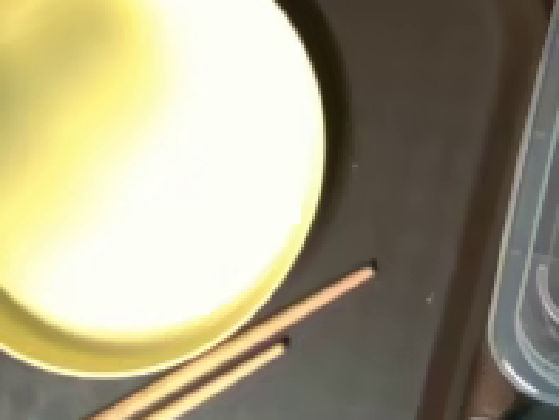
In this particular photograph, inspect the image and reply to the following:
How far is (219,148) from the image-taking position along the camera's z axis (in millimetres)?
387

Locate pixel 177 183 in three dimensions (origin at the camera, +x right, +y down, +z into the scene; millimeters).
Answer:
(-44, -12, 390)

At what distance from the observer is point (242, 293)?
37.9 centimetres

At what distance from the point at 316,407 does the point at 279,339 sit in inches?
1.20

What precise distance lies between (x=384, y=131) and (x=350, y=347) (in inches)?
3.45

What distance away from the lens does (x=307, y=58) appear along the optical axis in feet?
1.258

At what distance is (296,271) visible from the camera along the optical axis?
1.244ft

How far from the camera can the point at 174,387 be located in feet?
1.263

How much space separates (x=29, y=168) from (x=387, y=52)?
0.163 m

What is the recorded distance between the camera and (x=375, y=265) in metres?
0.373

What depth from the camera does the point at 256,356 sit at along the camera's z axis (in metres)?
0.379

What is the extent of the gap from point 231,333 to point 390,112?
110 millimetres

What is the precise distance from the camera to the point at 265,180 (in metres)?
0.382

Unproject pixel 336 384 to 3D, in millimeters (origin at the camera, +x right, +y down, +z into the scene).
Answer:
(22, 69, 373)

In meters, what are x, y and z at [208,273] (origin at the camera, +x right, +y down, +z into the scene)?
(-0.030, 0.026, 0.384)

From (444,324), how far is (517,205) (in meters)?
0.054

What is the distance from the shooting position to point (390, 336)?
0.370 metres

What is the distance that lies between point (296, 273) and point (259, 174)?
4.4cm
